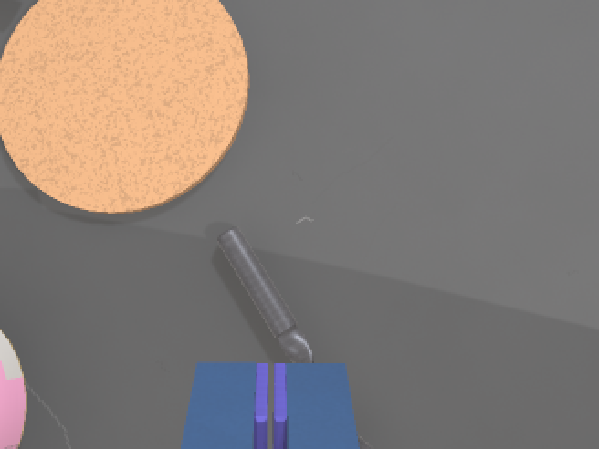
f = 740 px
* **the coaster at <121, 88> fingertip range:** 0.163 m
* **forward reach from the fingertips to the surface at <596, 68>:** 0.138 m
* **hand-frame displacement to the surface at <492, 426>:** Right 0.069 m, then down 0.066 m, then forward 0.088 m
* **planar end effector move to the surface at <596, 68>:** Right 0.111 m, then up 0.039 m
